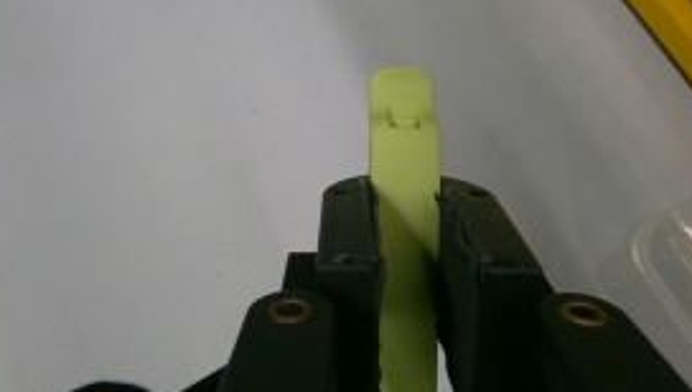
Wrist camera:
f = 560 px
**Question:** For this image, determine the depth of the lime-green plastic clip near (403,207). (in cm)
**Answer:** The lime-green plastic clip near (403,207) has a depth from the camera of 8.8 cm.

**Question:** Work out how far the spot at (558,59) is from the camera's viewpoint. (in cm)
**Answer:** The distance between the lens and the spot at (558,59) is 23.8 cm.

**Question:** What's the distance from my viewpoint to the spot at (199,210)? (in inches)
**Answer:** The spot at (199,210) has a depth from the camera of 9.2 in.

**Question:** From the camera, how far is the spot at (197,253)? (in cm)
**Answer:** From the lens, the spot at (197,253) is about 22.8 cm away.

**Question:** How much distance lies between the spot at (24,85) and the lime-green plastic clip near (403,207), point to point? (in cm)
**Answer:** distance from the spot at (24,85) to the lime-green plastic clip near (403,207) is roughly 24.4 cm

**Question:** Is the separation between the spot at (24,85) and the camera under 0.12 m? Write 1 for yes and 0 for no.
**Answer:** 0

